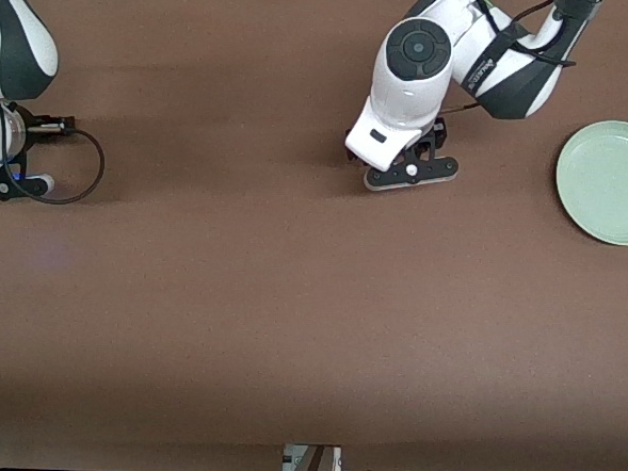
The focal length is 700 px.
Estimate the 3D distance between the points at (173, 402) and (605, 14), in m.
0.93
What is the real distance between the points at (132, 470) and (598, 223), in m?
0.77
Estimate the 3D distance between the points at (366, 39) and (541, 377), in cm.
59.3
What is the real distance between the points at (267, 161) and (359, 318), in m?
0.28
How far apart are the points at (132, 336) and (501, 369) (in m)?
0.54
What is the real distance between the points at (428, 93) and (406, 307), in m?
0.41
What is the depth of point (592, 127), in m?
1.10
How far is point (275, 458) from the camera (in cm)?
96.6
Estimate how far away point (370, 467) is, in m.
0.95
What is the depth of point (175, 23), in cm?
118.0
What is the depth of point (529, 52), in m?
0.76
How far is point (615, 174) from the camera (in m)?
1.09
